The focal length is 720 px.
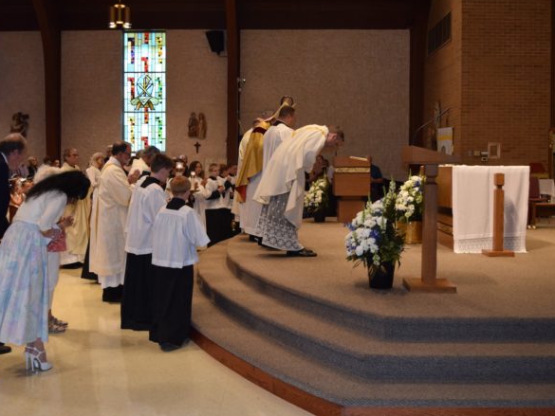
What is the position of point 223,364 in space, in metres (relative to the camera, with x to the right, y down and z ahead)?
(-0.39, 1.13, 5.20)

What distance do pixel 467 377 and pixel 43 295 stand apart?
281 cm

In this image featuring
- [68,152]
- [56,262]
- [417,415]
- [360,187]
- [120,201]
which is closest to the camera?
[417,415]

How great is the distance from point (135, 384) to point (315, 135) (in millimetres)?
3111

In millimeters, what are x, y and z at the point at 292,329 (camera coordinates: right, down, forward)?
(103, 828, 4934)

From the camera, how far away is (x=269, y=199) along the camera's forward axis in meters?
6.99

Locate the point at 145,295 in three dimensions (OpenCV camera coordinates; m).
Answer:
(-1.13, 0.75, 6.17)

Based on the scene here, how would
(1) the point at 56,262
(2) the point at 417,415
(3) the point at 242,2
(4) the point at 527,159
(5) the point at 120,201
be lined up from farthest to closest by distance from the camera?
1. (3) the point at 242,2
2. (4) the point at 527,159
3. (5) the point at 120,201
4. (1) the point at 56,262
5. (2) the point at 417,415

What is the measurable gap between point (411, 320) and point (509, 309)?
721 mm

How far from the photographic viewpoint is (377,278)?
5.41m

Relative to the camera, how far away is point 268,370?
15.2 ft

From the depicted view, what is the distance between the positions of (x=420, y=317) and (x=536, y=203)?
6758 mm

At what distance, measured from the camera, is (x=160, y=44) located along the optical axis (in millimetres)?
16484

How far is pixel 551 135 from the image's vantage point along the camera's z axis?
13774mm

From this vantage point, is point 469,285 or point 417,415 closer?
point 417,415

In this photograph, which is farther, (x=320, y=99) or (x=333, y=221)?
(x=320, y=99)

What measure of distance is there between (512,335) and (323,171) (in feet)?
25.9

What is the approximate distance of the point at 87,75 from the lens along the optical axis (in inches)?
647

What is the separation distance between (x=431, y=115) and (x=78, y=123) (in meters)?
7.89

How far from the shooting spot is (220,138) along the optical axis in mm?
16304

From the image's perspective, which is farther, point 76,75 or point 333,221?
point 76,75

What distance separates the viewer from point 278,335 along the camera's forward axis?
5.14 m

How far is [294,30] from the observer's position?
16115 mm
